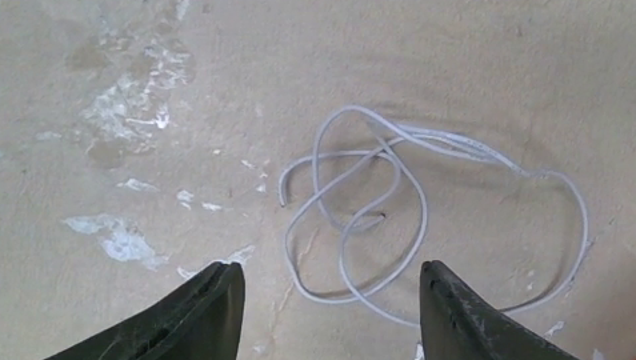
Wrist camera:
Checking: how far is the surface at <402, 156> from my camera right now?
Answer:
21.8 centimeters
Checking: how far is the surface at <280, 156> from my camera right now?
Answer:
22.2 centimeters
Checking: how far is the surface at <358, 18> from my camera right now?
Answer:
21.3 centimeters
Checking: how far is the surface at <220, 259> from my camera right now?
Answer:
22.9 centimeters
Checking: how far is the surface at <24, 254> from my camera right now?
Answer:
23.4 centimeters
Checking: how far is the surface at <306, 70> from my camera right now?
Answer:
21.7 centimeters
